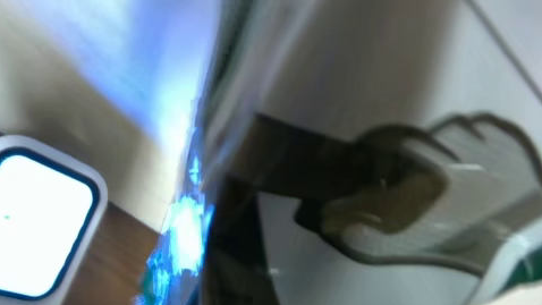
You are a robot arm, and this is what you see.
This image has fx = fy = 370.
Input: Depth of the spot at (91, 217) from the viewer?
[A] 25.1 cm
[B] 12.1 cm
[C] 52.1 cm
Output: [A] 25.1 cm
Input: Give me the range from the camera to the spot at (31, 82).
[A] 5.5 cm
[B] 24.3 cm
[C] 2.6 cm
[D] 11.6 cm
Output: [B] 24.3 cm
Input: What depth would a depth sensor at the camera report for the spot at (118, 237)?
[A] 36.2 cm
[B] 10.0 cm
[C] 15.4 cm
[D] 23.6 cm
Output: [A] 36.2 cm
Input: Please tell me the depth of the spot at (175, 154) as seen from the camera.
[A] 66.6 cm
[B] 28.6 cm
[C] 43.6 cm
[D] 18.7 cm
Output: [B] 28.6 cm
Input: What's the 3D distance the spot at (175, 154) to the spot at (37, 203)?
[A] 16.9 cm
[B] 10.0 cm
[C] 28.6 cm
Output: [B] 10.0 cm
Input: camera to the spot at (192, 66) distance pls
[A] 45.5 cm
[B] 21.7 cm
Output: [B] 21.7 cm
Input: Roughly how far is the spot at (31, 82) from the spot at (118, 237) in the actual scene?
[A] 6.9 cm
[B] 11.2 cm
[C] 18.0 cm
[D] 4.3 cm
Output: [C] 18.0 cm
